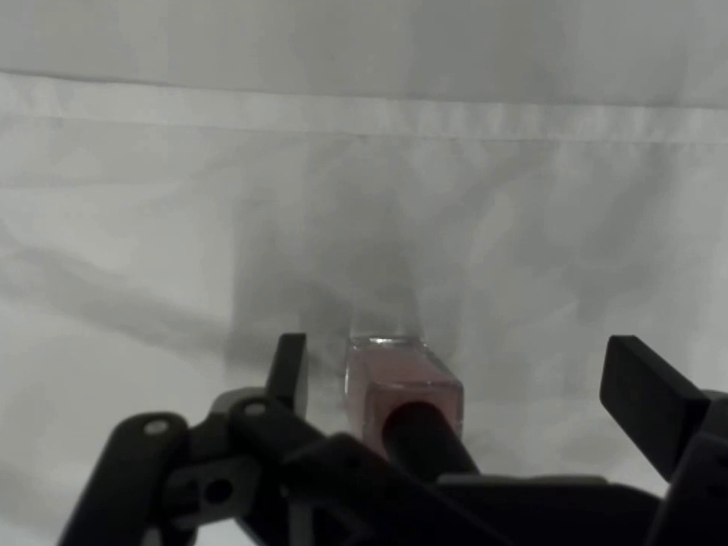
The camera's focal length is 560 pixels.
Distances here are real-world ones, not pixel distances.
line length the spot at pixel (695, 183) to the spot at pixel (300, 112) ... 14 cm.
depth at the spot at pixel (422, 395) ... 15 cm.
depth to the spot at pixel (526, 378) ... 20 cm.
camera-to-spot at pixel (695, 183) distance ... 19 cm.
the spot at pixel (388, 121) depth value ... 18 cm.
